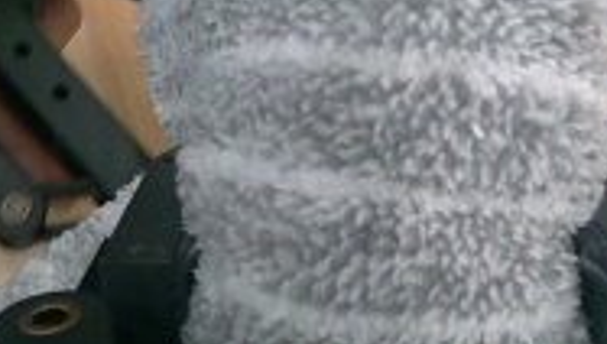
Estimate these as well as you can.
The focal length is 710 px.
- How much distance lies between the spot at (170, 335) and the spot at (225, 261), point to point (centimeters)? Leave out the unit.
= 0.9
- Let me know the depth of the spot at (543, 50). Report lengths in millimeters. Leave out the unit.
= 65
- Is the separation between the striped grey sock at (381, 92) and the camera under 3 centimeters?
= No
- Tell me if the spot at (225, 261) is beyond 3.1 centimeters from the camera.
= Yes
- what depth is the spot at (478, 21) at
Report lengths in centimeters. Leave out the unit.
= 6.3
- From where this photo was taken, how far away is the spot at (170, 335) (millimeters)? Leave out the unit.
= 71
